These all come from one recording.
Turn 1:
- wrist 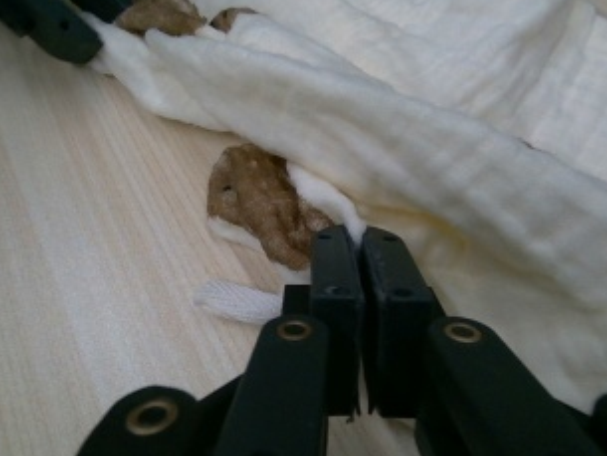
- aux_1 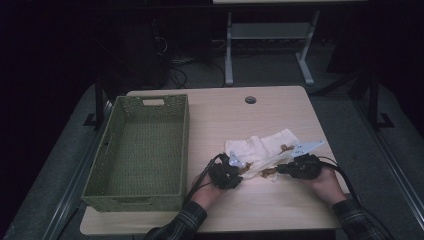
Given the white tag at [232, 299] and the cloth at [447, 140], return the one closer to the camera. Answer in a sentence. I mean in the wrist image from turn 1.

I'd say the cloth.

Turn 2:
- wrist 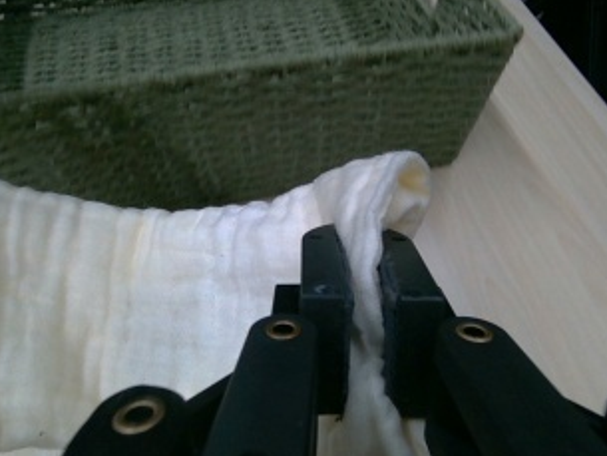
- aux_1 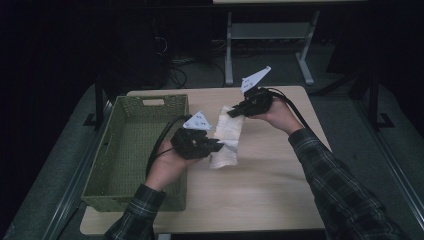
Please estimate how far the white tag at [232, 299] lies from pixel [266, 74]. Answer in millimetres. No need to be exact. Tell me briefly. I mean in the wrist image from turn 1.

Close to 61 mm.

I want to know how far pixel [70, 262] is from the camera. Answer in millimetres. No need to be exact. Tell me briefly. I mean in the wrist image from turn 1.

133 mm.

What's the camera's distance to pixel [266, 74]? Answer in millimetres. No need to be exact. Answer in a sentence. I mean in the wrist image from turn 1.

I'd say 111 mm.

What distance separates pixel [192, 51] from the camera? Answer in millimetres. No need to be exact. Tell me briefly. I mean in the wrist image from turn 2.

Approximately 396 mm.

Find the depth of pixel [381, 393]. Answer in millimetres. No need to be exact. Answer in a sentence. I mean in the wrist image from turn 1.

It's roughly 77 mm from the lens.

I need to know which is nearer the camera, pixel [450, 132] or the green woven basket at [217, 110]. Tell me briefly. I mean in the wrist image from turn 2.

Looks like the green woven basket at [217, 110].

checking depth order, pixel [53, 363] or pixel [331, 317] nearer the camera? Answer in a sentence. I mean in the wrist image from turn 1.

Pixel [331, 317] is closer to the camera.

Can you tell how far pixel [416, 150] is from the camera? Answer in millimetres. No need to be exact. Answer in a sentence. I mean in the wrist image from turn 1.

It's roughly 100 mm from the lens.

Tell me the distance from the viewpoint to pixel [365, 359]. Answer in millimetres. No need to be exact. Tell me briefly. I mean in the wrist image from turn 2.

87 mm from the camera.

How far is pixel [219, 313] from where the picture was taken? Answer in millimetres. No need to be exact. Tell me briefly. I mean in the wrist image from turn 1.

About 120 mm.

